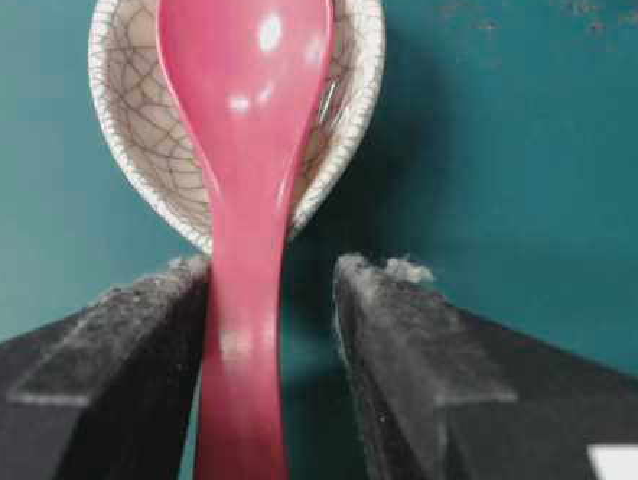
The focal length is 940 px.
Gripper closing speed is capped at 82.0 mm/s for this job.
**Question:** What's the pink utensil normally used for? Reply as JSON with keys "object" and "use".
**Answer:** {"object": "spoon", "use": "scooping and eating soup or other food"}

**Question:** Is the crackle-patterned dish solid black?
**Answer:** No, it's off-white with dark crackle lines.

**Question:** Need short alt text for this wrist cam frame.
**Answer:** Pink spoon on a crackle-glazed dish, between gripper fingers

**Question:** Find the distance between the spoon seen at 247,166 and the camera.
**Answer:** approximately 18.5 cm

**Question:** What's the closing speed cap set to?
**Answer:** The gripper closing speed is capped at 82.0 mm/s.

